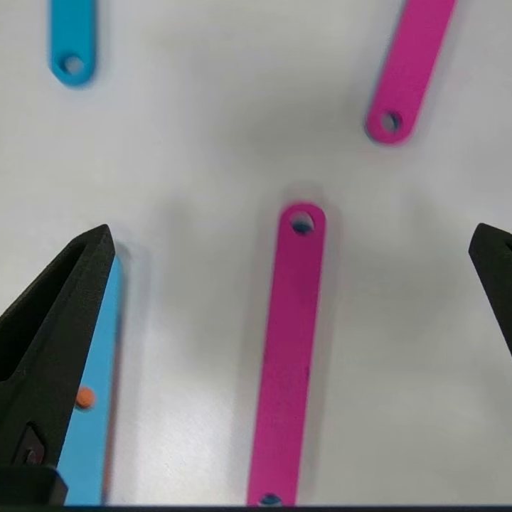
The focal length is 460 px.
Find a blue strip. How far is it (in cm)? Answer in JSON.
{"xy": [78, 29], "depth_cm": 19.1}
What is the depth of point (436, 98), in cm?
20.3
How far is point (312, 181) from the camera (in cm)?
19.9
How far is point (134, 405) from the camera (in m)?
0.189
